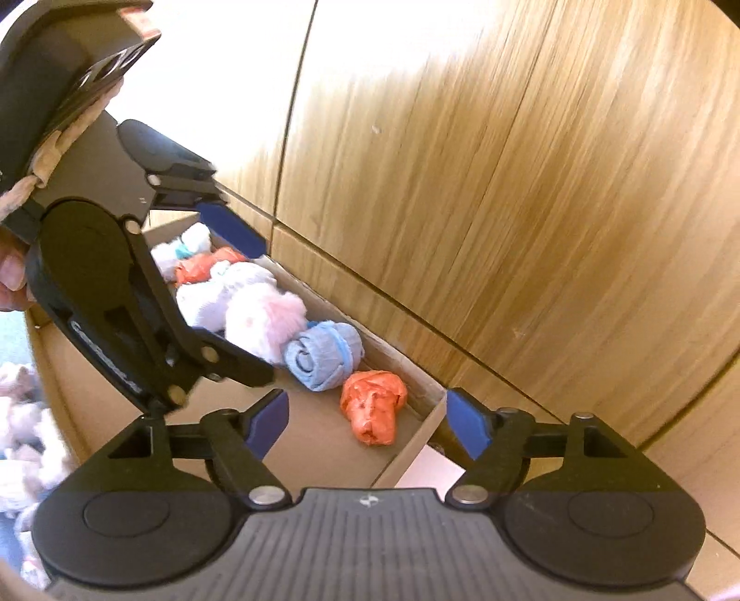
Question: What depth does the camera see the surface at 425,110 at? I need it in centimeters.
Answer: about 14.6 cm

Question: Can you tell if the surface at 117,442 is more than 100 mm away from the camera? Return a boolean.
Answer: false

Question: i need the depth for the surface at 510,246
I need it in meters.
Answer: about 0.151 m

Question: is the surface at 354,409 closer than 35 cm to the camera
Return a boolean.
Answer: true

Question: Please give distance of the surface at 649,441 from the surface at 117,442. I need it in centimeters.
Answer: about 23.2 cm

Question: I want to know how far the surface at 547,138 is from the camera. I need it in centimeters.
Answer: about 11.8 cm

